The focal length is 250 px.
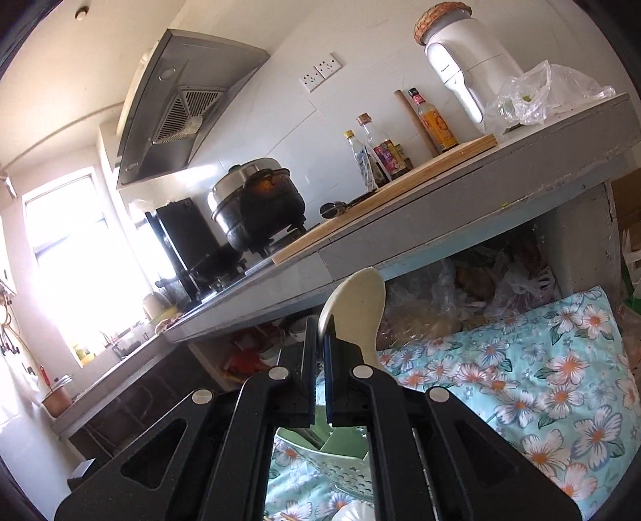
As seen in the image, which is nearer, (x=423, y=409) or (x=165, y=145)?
(x=423, y=409)

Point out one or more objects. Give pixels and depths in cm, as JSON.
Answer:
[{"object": "cream plastic rice paddle", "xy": [359, 305], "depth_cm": 13.3}]

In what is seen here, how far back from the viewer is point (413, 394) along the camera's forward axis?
7.0cm

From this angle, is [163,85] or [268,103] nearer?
[163,85]

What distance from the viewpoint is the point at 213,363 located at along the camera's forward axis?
41.30 inches

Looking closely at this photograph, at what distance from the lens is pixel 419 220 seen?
0.960ft

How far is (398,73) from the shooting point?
61.1 cm

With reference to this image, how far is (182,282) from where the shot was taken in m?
1.158

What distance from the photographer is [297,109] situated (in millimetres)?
846

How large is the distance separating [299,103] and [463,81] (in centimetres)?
65.6

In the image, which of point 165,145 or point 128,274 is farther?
point 128,274

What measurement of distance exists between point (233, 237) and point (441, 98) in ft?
2.600

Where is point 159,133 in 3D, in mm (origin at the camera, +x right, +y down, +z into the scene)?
(-727, -603, 842)

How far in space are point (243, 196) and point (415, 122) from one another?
1.931 feet

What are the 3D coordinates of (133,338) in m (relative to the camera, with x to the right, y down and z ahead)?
(-1.315, 0.523, 1.341)

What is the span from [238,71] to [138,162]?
2.115ft

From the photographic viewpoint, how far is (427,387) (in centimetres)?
33.6

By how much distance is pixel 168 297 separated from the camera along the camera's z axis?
1.415 m
